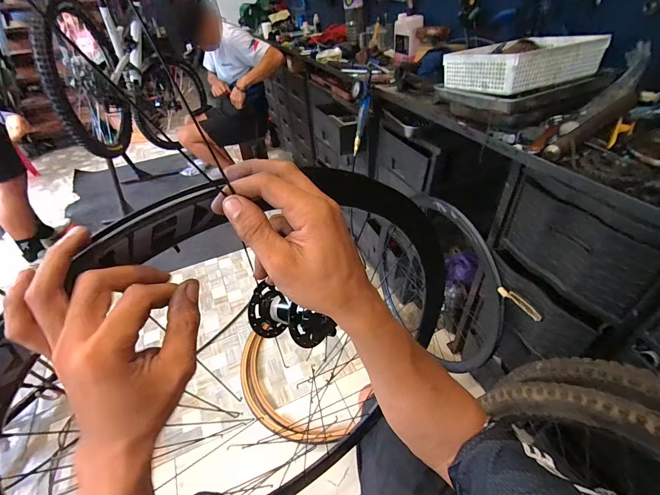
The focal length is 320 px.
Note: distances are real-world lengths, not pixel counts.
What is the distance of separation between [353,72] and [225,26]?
3.052 ft

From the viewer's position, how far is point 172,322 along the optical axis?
225 mm

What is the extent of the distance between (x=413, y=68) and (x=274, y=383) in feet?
4.105

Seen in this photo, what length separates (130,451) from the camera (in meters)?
0.218

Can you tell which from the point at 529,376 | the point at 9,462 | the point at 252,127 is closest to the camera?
the point at 9,462

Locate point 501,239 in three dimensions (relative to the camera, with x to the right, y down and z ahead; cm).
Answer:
(47.1, -2.2, 87.1)

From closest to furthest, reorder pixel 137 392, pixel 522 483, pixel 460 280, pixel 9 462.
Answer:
pixel 137 392, pixel 522 483, pixel 9 462, pixel 460 280

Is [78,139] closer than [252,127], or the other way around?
[78,139]

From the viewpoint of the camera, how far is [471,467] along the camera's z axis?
0.969ft

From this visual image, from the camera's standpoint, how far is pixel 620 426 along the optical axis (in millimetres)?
534

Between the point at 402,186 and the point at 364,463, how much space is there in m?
0.906

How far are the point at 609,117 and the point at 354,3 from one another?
1389 mm

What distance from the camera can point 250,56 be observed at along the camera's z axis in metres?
1.758

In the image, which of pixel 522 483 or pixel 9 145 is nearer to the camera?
pixel 522 483

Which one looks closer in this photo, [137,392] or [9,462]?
[137,392]

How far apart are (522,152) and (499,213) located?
180 mm

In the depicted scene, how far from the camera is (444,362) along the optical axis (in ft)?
3.688

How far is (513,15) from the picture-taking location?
0.980m

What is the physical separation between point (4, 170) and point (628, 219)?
2.275 m

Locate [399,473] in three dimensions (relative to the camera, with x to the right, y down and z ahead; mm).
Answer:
(123, 402, 562)

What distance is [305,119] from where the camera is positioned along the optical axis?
204.0 centimetres

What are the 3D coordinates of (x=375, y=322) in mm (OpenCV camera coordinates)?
(36, 60, 253)

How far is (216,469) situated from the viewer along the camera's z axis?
3.497 feet
